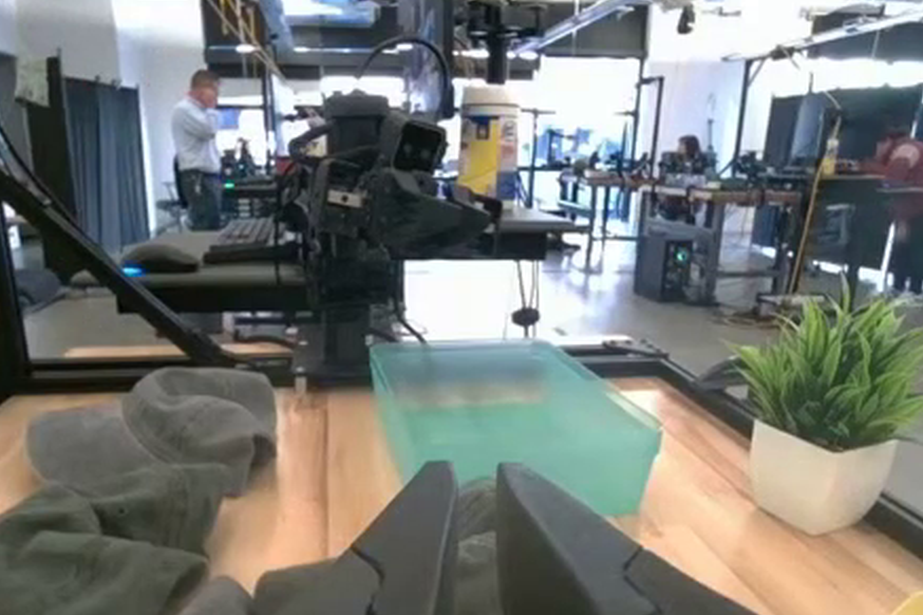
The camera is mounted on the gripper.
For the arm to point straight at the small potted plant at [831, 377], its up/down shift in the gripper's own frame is 10.3 centimeters down.
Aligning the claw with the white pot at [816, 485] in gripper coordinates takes 25.9 centimeters to the right and 17.7 centimeters down.
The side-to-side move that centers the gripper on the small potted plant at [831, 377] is 26.1 centimeters to the right.
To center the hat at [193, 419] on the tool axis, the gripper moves 17.2 centimeters to the left and 14.6 centimeters down.
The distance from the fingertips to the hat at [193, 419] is 41.7 centimeters.
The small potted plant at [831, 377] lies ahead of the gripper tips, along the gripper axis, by 32.3 centimeters.
